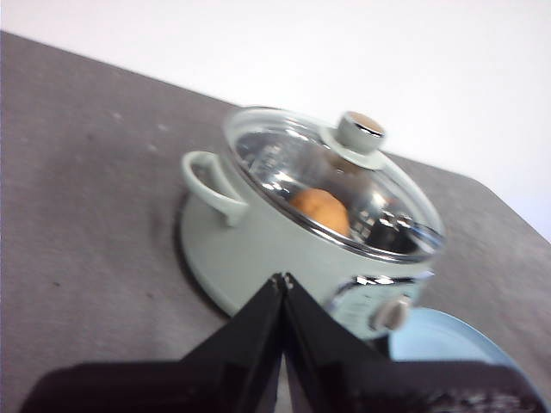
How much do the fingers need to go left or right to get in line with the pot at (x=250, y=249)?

2.5 cm to the left.

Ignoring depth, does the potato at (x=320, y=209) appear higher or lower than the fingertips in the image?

Higher.

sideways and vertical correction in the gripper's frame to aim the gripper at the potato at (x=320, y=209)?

3.7 cm to the right, then 6.1 cm down.

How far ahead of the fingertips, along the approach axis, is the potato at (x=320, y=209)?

23.4 cm.

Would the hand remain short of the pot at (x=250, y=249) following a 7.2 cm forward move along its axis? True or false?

True.

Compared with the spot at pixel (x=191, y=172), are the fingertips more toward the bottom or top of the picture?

Bottom.

